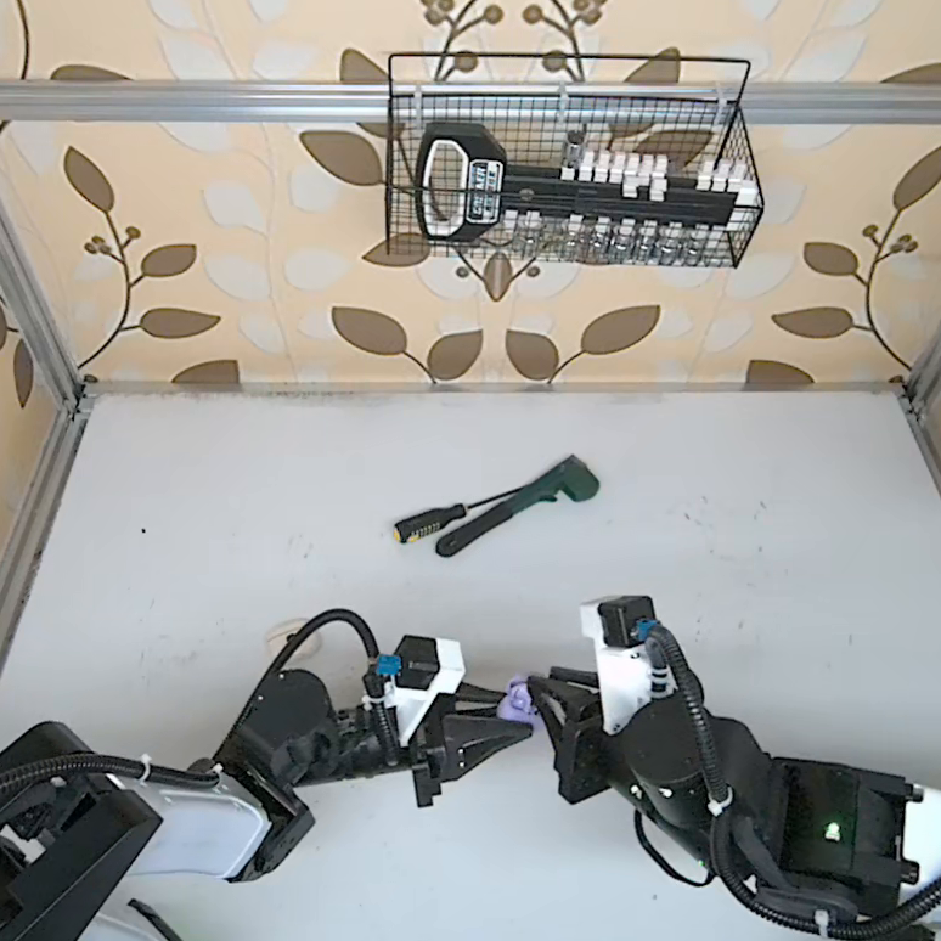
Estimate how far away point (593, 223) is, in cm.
87.6
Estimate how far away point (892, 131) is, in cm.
97.1
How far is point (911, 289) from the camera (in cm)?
112.7
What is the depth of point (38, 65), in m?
0.923
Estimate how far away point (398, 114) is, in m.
0.924
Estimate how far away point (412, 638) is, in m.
0.666
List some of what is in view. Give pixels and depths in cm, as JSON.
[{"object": "black socket tool set", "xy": [467, 186], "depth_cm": 84.8}, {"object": "black yellow screwdriver", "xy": [415, 528], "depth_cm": 105.8}, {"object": "green pipe wrench", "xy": [569, 478], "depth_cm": 110.9}]
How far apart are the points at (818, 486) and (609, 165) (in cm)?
52.9
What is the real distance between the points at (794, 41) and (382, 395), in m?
0.633
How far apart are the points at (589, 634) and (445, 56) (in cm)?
61.7
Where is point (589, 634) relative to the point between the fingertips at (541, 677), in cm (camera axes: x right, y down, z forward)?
2.4, -5.0, -8.6
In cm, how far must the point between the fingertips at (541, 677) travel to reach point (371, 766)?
15.1
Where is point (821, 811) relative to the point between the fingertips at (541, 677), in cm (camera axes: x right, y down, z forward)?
14.4, 3.7, -18.8
